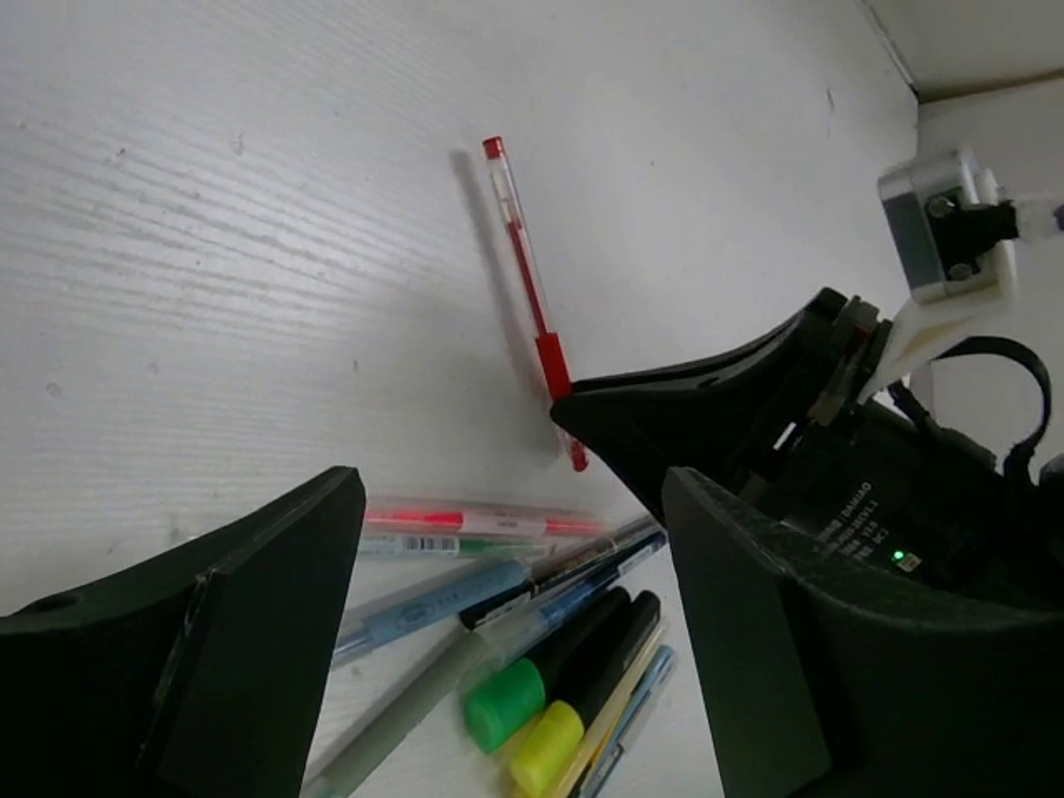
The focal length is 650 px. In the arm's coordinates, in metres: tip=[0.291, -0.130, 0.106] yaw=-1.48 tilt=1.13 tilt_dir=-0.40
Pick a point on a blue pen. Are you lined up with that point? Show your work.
Blue pen: at (383, 627)
Spot straight below the gripper: (311, 466)
Error right in the image ≈ 0.026 m
Error up in the image ≈ -0.060 m
Image right, in the arm's axes = (cos(yaw), sin(yaw)) = (cos(-1.48), sin(-1.48)) = (0.091, -0.996)
Image up, in the arm's axes = (-sin(yaw), cos(yaw)) = (0.996, 0.091)
Move = error right * image right + error up * image up = 0.026 * (0.091, -0.996) + (-0.060) * (0.996, 0.091) = (-0.057, -0.031) m
New position = tip + move = (0.291, -0.130) + (-0.057, -0.031) = (0.234, -0.161) m
Length of the move = sqrt((-0.057)^2 + (-0.031)^2) = 0.065 m
Lined up (within 0.02 m)? 0.065 >= 0.02, so no
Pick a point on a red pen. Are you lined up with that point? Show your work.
Red pen: at (549, 344)
Spot straight below the gripper: (311, 466)
Error right in the image ≈ 0.102 m
Error up in the image ≈ 0.049 m
Image right, in the arm's axes = (cos(yaw), sin(yaw)) = (cos(-1.48), sin(-1.48)) = (0.091, -0.996)
Image up, in the arm's axes = (-sin(yaw), cos(yaw)) = (0.996, 0.091)
Move = error right * image right + error up * image up = 0.102 * (0.091, -0.996) + 0.049 * (0.996, 0.091) = (0.058, -0.097) m
New position = tip + move = (0.291, -0.130) + (0.058, -0.097) = (0.349, -0.227) m
Length of the move = sqrt(0.058^2 + (-0.097)^2) = 0.113 m
Lined up (within 0.02 m)? 0.113 >= 0.02, so no
